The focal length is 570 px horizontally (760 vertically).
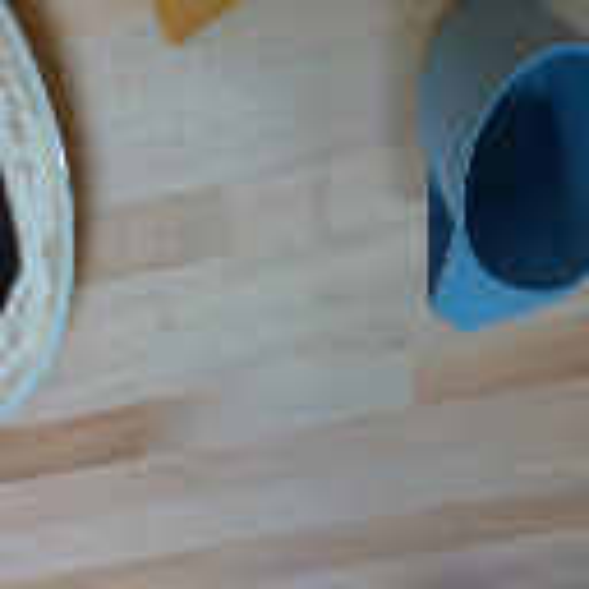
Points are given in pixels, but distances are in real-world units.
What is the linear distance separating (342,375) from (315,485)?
0.071m

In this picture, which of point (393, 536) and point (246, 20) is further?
point (393, 536)

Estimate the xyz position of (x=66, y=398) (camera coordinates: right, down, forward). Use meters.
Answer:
(-0.151, 0.052, 0.378)

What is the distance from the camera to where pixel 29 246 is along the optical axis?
33.6cm

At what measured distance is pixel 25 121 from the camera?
310mm

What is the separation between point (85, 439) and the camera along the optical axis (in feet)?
1.273

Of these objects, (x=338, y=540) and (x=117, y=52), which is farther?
(x=338, y=540)

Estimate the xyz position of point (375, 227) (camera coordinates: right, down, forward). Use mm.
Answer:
(49, -30, 347)

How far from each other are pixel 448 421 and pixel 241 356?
0.146 m

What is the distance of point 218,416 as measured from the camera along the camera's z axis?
386 mm

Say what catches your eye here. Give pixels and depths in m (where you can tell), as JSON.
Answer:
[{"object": "blue cup", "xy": [508, 186], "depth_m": 0.327}, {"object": "white patterned plate", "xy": [20, 232]}]

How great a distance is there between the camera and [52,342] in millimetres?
342

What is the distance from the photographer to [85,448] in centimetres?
39.0

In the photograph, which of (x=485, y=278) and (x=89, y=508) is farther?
(x=89, y=508)

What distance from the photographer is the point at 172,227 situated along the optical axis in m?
0.343

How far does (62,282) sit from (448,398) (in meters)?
0.252

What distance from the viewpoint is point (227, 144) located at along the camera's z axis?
0.328 m

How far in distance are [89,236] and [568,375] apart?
315 mm
